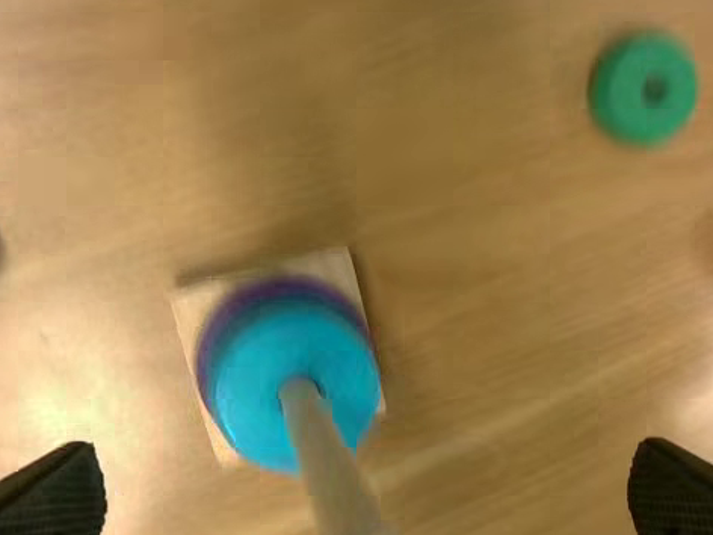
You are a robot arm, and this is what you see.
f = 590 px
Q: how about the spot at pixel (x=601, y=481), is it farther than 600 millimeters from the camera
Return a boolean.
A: False
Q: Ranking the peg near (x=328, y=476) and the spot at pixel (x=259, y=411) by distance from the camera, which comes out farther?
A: The spot at pixel (x=259, y=411)
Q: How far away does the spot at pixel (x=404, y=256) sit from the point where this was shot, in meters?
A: About 0.301 meters
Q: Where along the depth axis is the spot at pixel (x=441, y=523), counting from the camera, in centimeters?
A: About 32.2 centimeters
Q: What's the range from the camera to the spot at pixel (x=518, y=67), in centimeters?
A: About 30.3 centimeters
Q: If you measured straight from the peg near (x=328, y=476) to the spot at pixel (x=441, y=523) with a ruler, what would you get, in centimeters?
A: About 21.1 centimeters
